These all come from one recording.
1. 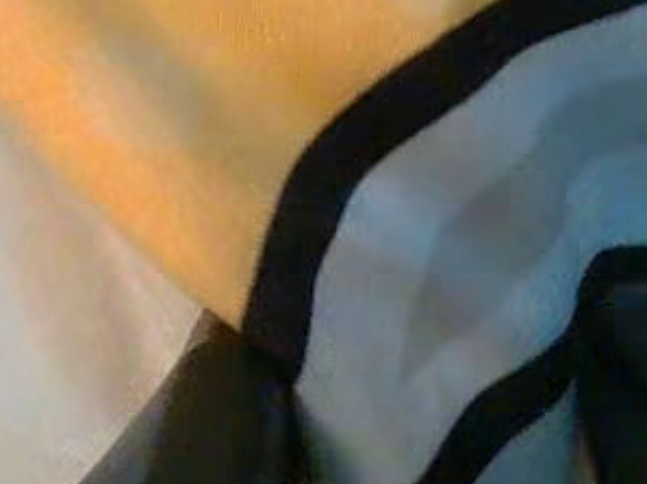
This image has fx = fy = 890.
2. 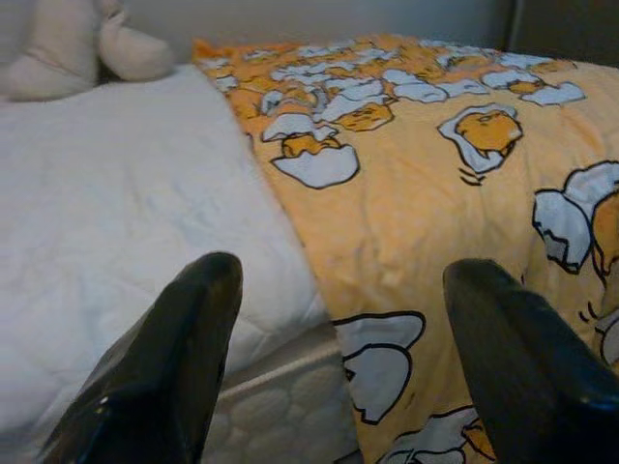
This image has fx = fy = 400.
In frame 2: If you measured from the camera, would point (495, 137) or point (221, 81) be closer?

Point (495, 137)

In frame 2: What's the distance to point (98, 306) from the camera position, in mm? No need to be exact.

~417 millimeters

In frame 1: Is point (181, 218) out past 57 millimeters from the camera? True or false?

True

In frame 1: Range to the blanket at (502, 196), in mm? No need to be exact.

~80 millimeters

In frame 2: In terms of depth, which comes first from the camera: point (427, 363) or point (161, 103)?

Point (427, 363)

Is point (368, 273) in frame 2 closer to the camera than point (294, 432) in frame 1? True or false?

False

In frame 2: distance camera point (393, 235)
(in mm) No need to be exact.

~467 millimeters

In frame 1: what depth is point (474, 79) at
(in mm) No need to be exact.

~76 millimeters

